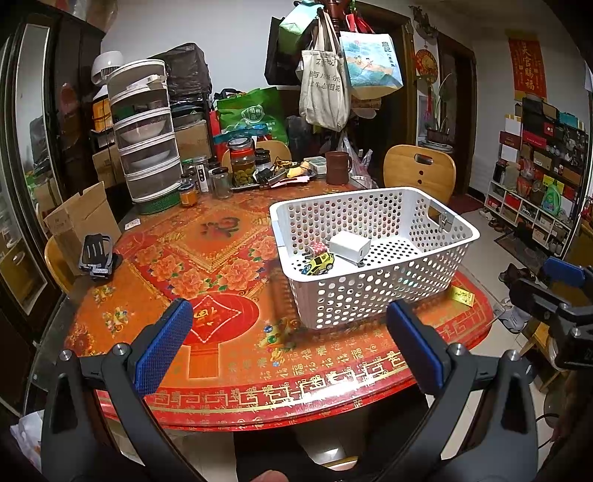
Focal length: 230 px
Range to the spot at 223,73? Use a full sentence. The spot at 223,73 lies at roughly 1.2 m from the camera.
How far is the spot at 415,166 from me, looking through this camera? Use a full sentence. From the viewpoint of this photo, the spot at 415,166 is 1.0 m away.
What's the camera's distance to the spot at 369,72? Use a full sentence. The distance from the camera to the spot at 369,72 is 0.8 m.
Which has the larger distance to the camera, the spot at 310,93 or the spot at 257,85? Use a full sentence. Ranking the spot at 310,93 and the spot at 257,85 by depth, the farther comes out as the spot at 257,85.
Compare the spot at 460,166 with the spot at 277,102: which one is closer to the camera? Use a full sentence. Between the spot at 460,166 and the spot at 277,102, the one more in the foreground is the spot at 277,102.
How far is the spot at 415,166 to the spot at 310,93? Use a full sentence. In the real scene, the spot at 415,166 and the spot at 310,93 are separated by 0.6 m, point to point.
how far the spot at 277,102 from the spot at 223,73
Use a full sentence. The distance separating the spot at 277,102 and the spot at 223,73 is roughly 0.5 m.
